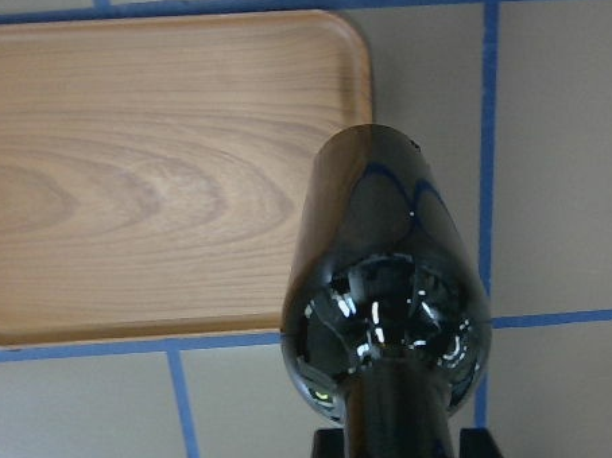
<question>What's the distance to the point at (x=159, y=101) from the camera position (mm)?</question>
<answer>422 millimeters</answer>
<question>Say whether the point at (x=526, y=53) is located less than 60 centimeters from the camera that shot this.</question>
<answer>yes</answer>
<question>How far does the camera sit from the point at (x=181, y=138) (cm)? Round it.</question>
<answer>43 centimeters</answer>
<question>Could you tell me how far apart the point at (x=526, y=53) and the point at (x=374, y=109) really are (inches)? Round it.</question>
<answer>4 inches</answer>
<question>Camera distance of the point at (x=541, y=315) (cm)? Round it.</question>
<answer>48 centimeters</answer>
